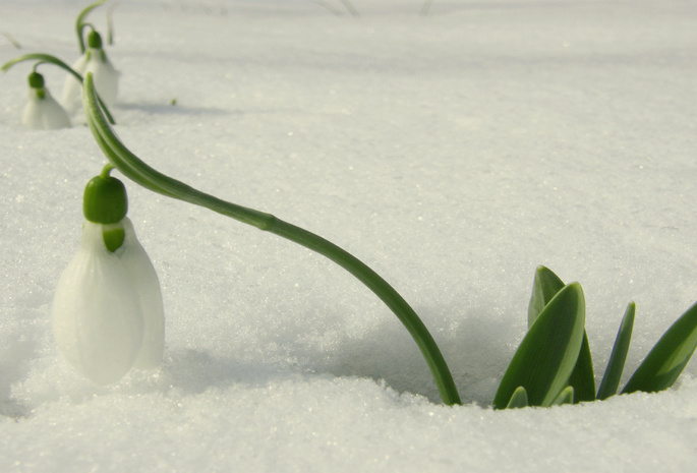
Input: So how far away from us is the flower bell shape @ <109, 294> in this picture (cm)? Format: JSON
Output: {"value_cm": 12}
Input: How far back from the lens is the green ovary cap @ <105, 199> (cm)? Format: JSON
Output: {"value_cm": 12}
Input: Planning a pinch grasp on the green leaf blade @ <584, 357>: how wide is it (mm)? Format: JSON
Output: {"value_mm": 7}
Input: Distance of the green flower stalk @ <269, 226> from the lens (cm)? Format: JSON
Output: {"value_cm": 12}
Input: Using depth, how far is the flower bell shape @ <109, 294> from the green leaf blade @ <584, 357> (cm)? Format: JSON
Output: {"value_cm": 6}
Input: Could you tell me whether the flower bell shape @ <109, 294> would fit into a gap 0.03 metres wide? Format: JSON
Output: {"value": true}
